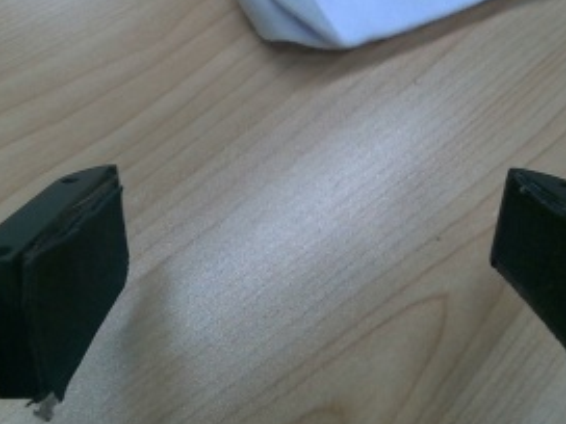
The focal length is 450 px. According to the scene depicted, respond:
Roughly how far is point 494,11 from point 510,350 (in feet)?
0.477

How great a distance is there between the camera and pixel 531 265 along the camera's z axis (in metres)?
0.090

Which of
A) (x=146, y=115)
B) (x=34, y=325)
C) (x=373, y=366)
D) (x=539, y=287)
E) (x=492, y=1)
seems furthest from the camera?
(x=492, y=1)

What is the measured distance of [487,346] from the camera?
0.145m

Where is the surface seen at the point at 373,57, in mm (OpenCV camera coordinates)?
(37, -64, 186)

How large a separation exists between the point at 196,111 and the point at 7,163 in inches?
2.74

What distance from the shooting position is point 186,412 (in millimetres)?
133

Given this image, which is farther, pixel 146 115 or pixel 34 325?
pixel 146 115

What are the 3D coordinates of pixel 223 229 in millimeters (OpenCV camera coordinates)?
(-20, 6, 156)

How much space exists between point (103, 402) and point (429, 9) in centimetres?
19.1

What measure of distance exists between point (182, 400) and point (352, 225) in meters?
0.078

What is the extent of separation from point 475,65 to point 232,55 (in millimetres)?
101

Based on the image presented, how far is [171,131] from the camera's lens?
168 mm

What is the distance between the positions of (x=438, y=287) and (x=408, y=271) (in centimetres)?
1.1

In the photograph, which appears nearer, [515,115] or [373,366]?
[373,366]

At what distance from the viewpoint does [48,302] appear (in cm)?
7.1

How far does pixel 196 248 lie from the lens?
0.501 feet

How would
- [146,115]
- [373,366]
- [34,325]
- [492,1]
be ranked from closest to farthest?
[34,325] → [373,366] → [146,115] → [492,1]

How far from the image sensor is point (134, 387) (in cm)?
13.5

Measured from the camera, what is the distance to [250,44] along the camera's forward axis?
0.186m

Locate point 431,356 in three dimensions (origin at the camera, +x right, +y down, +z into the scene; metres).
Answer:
(0.047, 0.046, 0.143)

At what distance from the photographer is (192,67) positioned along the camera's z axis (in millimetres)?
180

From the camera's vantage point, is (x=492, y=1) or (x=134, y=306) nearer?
(x=134, y=306)
